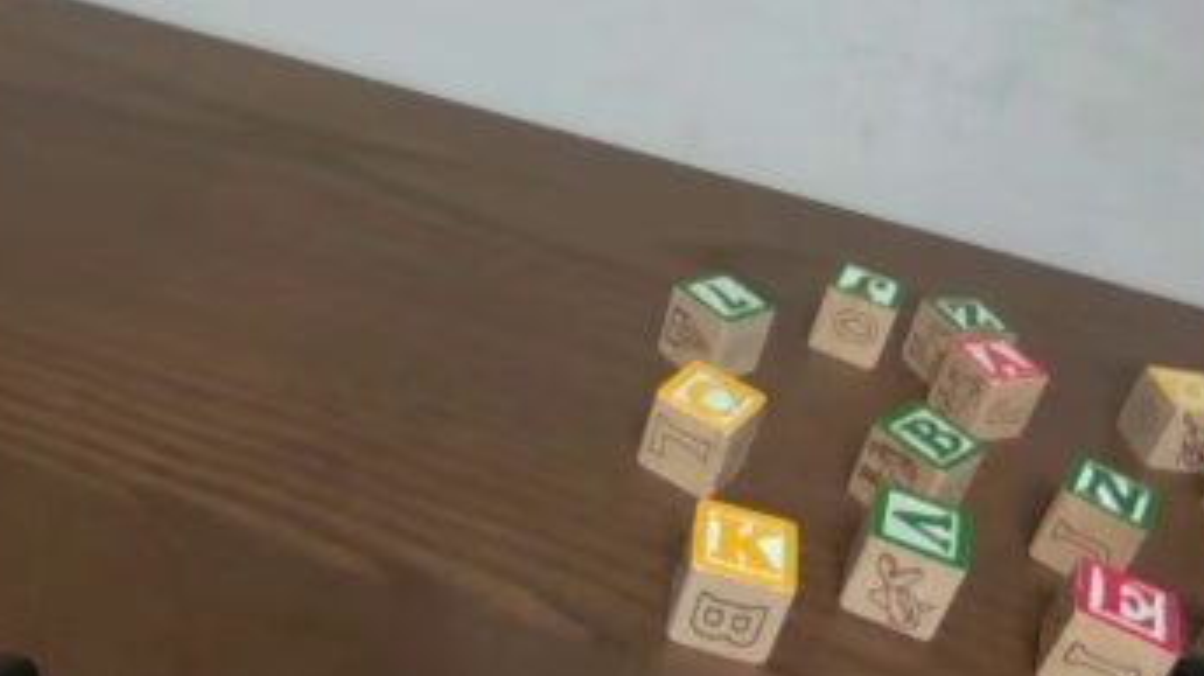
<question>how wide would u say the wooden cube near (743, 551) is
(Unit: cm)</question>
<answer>Best guess: 3.2 cm.</answer>
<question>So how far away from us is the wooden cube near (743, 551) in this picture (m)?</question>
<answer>I'd estimate 0.320 m.</answer>
